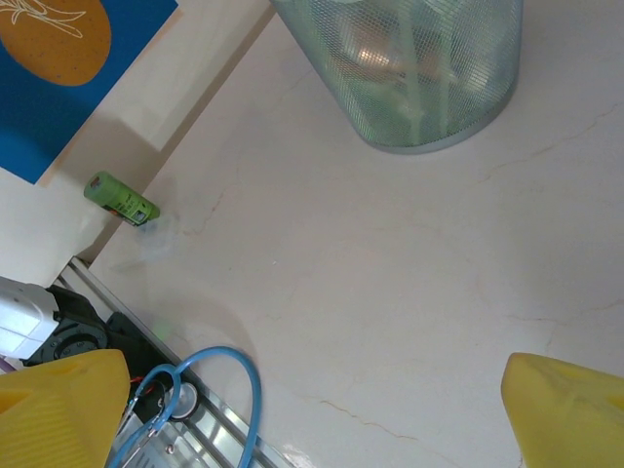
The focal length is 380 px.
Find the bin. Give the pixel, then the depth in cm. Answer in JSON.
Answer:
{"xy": [419, 78], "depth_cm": 35.9}

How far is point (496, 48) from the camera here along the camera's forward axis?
1.183 feet

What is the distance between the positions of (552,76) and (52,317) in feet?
1.931

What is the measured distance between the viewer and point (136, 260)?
615mm

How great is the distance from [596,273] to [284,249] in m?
0.320

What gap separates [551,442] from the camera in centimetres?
7.7

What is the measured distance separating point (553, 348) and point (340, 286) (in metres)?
0.204

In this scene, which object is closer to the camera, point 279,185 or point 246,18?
point 279,185

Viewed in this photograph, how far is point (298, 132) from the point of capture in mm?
579

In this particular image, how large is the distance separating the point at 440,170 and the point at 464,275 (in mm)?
131

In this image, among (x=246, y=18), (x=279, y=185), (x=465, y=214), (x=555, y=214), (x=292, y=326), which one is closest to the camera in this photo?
(x=555, y=214)

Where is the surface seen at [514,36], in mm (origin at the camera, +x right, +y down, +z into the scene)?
(201, -195, 374)

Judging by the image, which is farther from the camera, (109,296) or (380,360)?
(109,296)

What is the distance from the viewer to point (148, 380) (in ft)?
1.495

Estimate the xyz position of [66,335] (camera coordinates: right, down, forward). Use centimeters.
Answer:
(-24.8, 10.4, 38.6)

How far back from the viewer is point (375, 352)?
372 mm

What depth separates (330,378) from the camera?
381 mm

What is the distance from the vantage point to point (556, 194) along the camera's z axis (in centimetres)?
36.3
